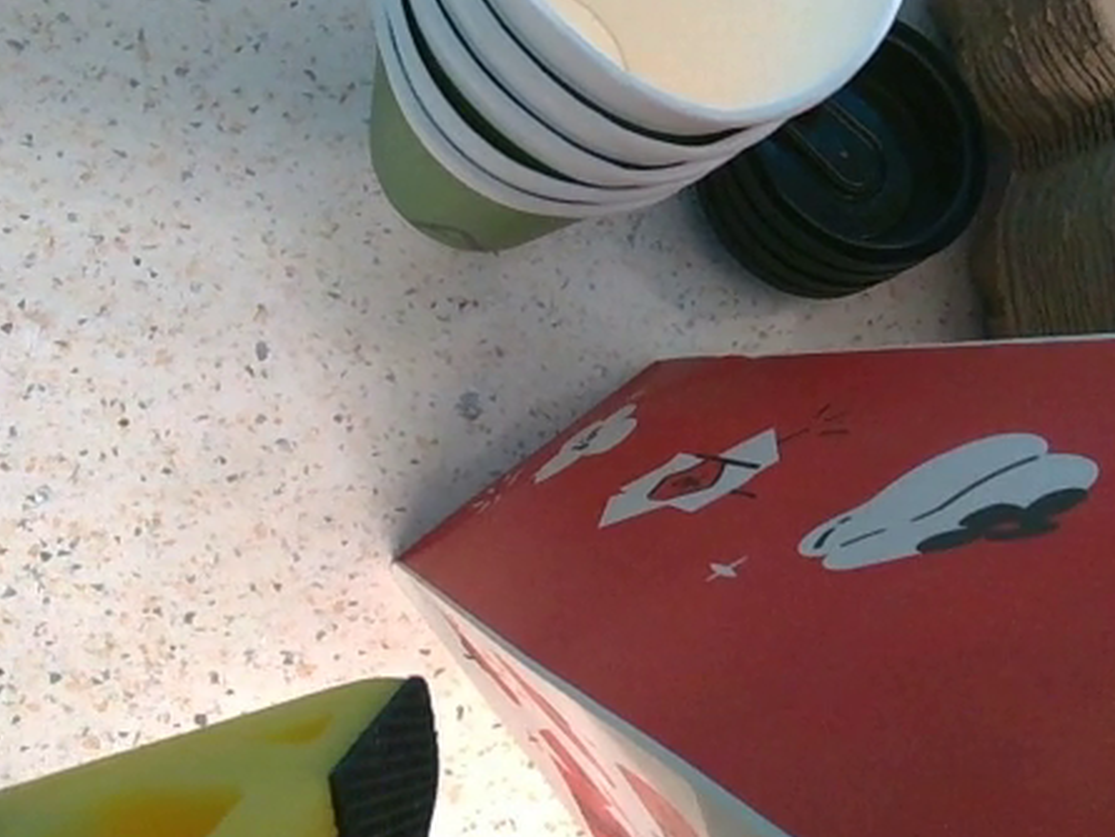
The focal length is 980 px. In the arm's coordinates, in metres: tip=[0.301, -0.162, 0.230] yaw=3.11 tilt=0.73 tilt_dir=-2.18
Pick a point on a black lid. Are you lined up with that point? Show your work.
Black lid: at (865, 184)
Spot straight below the gripper: (358, 565)
Offset right in the picture ≈ 0.155 m
Offset up in the picture ≈ 0.125 m
Picture right, in the arm's axes = (cos(yaw), sin(yaw)) = (cos(3.11), sin(3.11)) = (-1.000, 0.032)
Picture up, in the arm's axes = (-sin(yaw), cos(yaw)) = (-0.032, -1.000)
Move = offset right * picture right + offset up * picture up = 0.155 * (-1.000, 0.032) + 0.125 * (-0.032, -1.000) = (-0.159, -0.120) m
Goal = tip + move = (0.301, -0.162) + (-0.159, -0.120) = (0.142, -0.282) m
Length of the move = sqrt((-0.159)^2 + (-0.120)^2) = 0.199 m
Lined up (within 0.02 m)? 0.199 >= 0.02, so no
